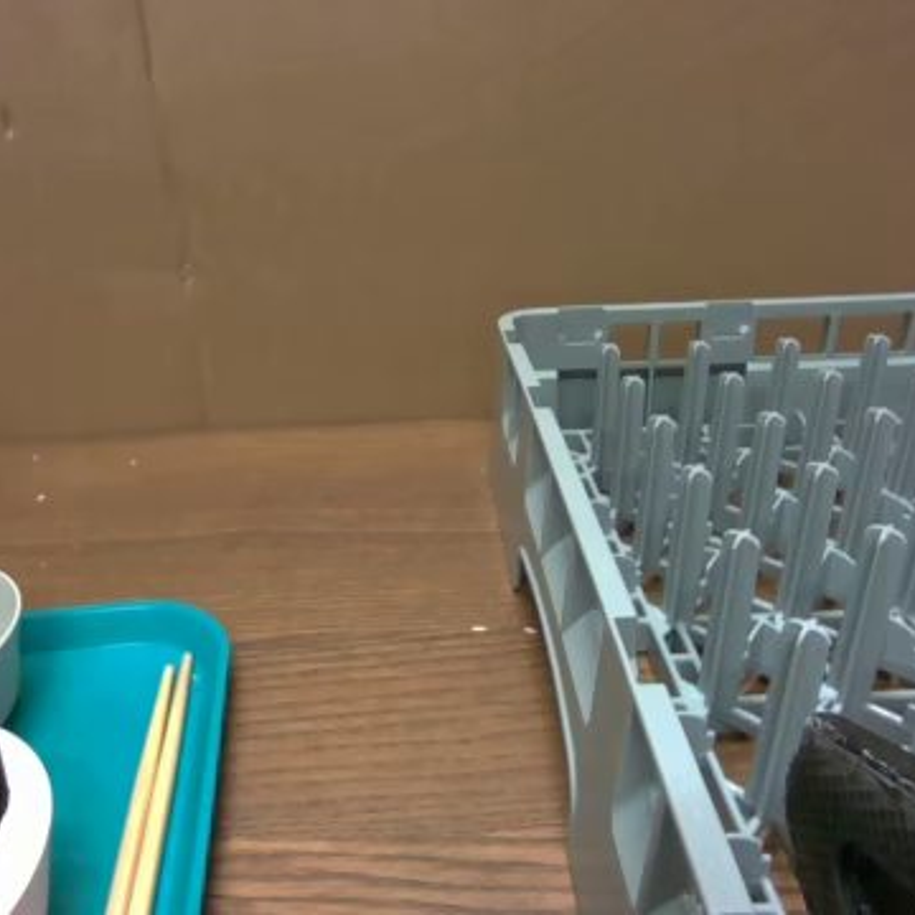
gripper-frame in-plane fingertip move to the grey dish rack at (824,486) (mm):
179 to the right, 83 down
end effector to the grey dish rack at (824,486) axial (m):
0.235
